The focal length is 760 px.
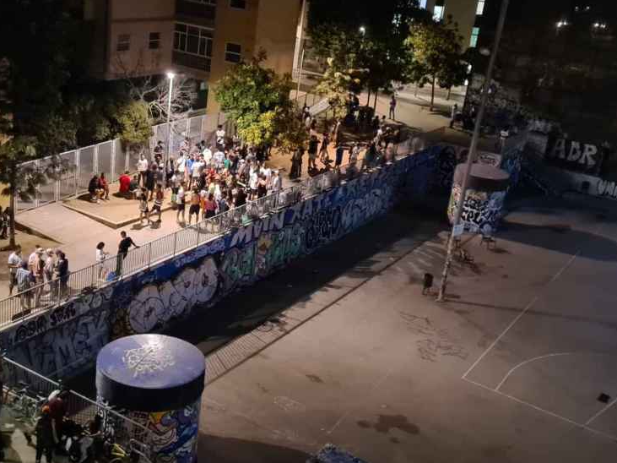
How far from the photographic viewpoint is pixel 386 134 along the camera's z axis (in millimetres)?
42318

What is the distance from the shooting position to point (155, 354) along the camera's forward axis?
675 inches

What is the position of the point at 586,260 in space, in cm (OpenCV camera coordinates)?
(1332, 140, 3730)

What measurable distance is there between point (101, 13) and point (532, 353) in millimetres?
29716

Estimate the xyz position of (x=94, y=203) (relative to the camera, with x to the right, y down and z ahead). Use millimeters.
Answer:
(-8714, -1154, 30528)

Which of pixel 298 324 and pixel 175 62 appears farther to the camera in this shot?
pixel 175 62

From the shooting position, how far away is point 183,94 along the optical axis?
135 ft

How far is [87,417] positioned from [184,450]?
2.83m

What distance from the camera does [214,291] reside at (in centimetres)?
2792

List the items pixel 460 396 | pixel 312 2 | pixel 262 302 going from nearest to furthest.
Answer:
pixel 460 396
pixel 262 302
pixel 312 2

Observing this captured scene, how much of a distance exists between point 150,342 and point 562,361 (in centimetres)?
1589

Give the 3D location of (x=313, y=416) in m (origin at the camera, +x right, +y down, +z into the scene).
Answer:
(0.14, 5.31, 21.84)

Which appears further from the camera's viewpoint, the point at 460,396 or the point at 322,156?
the point at 322,156

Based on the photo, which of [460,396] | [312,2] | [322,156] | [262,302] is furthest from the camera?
[312,2]

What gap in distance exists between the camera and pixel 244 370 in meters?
23.7

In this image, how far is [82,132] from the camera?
116 feet

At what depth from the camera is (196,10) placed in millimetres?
47470

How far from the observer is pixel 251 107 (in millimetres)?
35777

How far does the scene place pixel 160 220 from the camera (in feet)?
97.1

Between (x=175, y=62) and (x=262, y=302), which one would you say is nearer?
(x=262, y=302)

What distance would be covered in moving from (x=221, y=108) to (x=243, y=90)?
6.40 feet

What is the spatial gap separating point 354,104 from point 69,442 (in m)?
34.0

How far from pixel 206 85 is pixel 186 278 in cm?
2841
